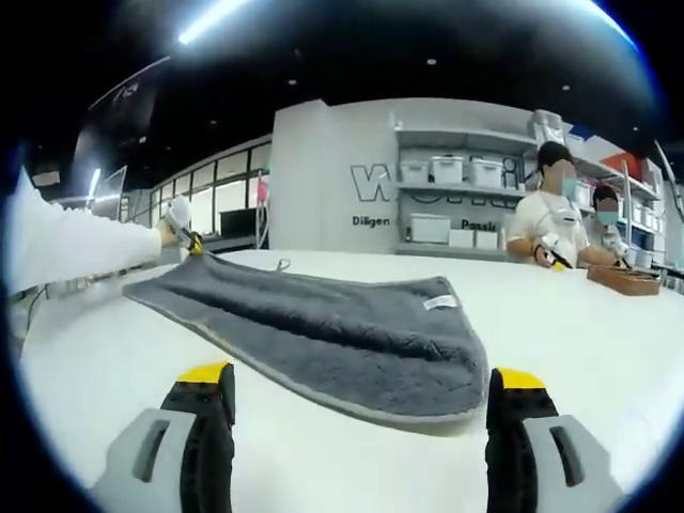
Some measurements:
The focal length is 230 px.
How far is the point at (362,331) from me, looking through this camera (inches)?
8.8 in

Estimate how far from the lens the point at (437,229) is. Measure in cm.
209.5 cm

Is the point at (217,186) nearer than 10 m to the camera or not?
yes

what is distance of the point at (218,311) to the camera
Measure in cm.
29.3 cm

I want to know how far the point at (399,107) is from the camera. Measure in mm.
2314 mm

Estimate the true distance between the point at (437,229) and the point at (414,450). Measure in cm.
219.0 cm

